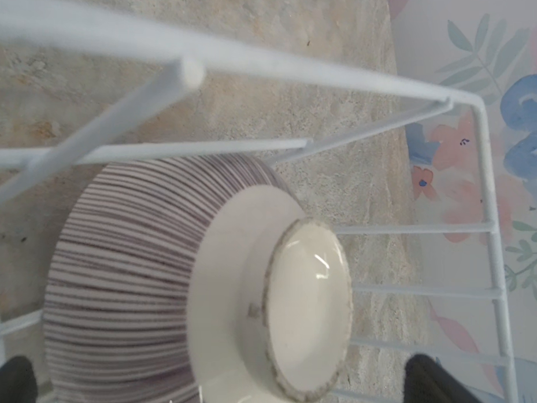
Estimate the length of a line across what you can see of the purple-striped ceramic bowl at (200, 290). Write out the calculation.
Actual span: about 9.4 cm
Opposite edges: (43, 324), (351, 303)
Apparent span = sqrt((351 - 43)^2 + (324 - 303)^2) = 309 px
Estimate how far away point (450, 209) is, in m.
0.477
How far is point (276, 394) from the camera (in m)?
0.102
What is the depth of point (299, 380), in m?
0.106
